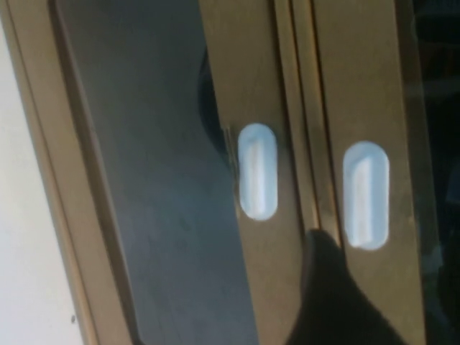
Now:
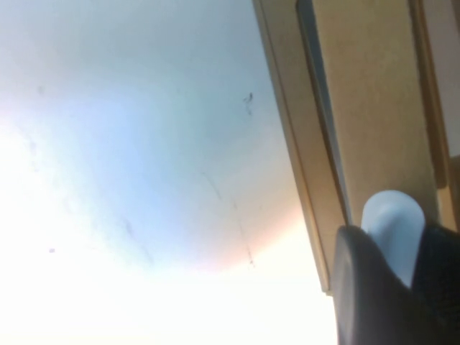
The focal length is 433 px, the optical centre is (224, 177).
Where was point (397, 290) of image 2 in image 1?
on the gripper
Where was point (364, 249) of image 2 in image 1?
on the gripper
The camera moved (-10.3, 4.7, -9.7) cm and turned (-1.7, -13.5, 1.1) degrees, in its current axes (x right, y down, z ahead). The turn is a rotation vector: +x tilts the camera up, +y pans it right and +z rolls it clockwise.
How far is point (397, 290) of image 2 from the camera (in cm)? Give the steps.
Match in image 1: it moves with the camera, so can't triangulate
Estimated depth ≈ 8.2 cm
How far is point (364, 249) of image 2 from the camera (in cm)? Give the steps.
Match in image 1: it moves with the camera, so can't triangulate
Estimated depth ≈ 9.9 cm
